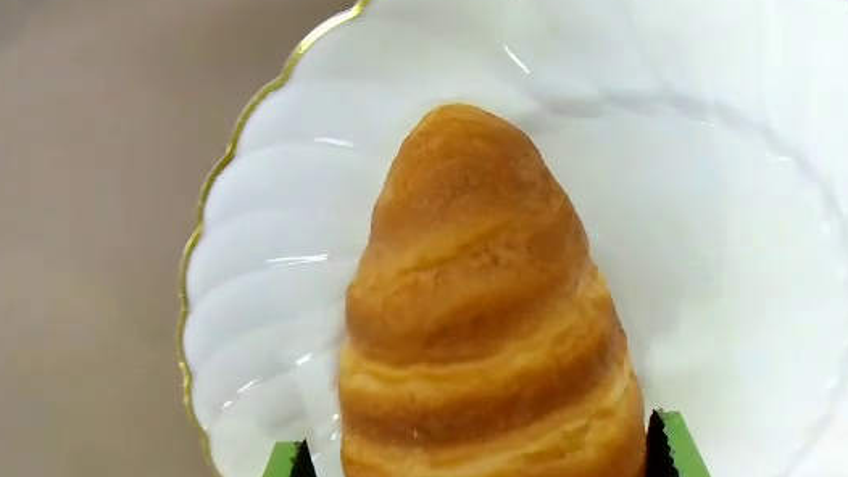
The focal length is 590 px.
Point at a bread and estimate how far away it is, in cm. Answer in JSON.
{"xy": [482, 369], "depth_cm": 10.6}
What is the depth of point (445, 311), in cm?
10.5
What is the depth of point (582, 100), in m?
0.12
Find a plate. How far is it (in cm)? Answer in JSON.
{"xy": [755, 208], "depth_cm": 12.5}
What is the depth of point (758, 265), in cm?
13.1
